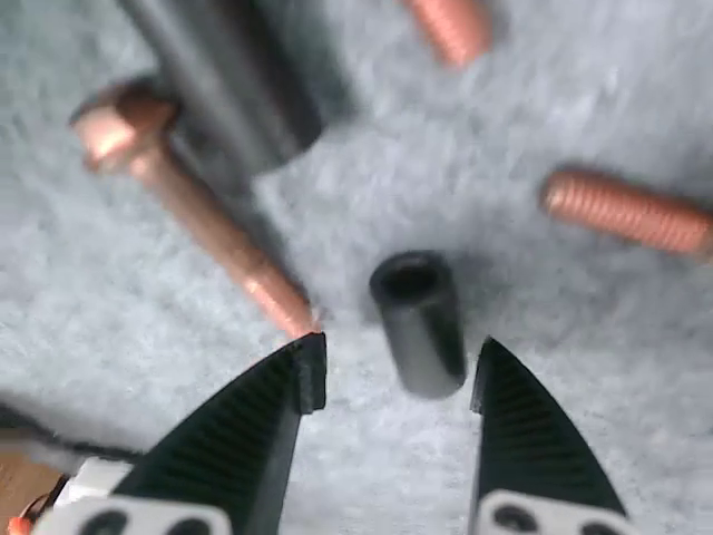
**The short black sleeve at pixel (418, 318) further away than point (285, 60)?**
Yep.

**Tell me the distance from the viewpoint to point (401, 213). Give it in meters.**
About 0.106m.

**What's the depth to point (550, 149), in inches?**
About 3.6in.

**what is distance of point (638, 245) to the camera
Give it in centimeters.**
About 10.1cm.

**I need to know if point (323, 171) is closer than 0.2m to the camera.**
Yep.

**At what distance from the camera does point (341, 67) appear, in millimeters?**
About 87mm.

